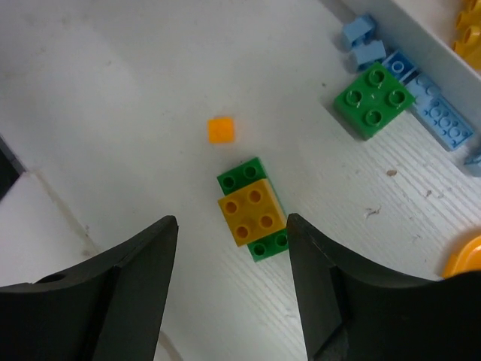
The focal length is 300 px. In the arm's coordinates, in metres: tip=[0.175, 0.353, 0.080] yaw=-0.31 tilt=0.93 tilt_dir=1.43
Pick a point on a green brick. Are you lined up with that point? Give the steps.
Green brick: pixel (249, 172)
Where the gripper would land if lowered straight down: (243, 216)
Error right in the picture ≈ 0.001 m
Error up in the picture ≈ 0.027 m
Picture right, in the arm's axes = (cos(yaw), sin(yaw)) = (cos(-0.31), sin(-0.31)) = (0.952, -0.305)
Picture up, in the arm's axes = (-sin(yaw), cos(yaw)) = (0.305, 0.952)
Move = error right · picture right + error up · picture up = 0.001 · (0.952, -0.305) + 0.027 · (0.305, 0.952) = (0.009, 0.025) m
Goal = tip + move = (0.175, 0.353) + (0.009, 0.025) = (0.184, 0.378) m
Length of the move = √(0.009² + 0.025²) = 0.027 m
Lined up (within 0.02 m)? 0.027 ≥ 0.02, so no
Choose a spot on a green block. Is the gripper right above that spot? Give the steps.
Green block: pixel (374, 99)
Where the gripper would land if lowered straight down: (243, 216)
Error right in the picture ≈ 0.076 m
Error up in the picture ≈ 0.065 m
Picture right, in the arm's axes = (cos(yaw), sin(yaw)) = (cos(-0.31), sin(-0.31)) = (0.952, -0.305)
Picture up, in the arm's axes = (-sin(yaw), cos(yaw)) = (0.305, 0.952)
Move = error right · picture right + error up · picture up = 0.076 · (0.952, -0.305) + 0.065 · (0.305, 0.952) = (0.092, 0.039) m
Goal = tip + move = (0.175, 0.353) + (0.092, 0.039) = (0.267, 0.392) m
Length of the move = √(0.092² + 0.039²) = 0.100 m
Lined up (within 0.02 m)? 0.100 ≥ 0.02, so no
